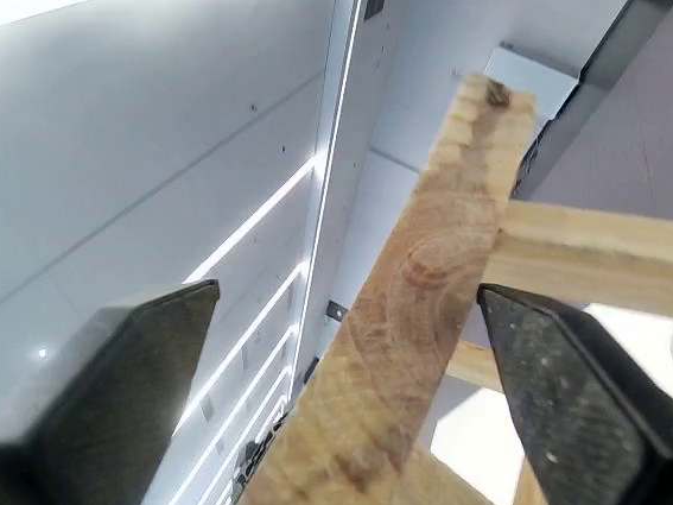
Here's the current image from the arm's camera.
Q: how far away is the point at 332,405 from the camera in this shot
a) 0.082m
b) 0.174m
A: a) 0.082m
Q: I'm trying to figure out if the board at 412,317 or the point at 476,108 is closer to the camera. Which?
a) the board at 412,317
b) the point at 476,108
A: a) the board at 412,317
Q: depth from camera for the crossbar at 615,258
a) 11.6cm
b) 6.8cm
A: a) 11.6cm
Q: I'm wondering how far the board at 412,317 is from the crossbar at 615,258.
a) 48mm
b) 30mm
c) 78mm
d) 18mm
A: c) 78mm
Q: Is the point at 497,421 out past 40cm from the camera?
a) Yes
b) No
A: a) Yes
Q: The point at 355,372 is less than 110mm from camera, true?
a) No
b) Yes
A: b) Yes
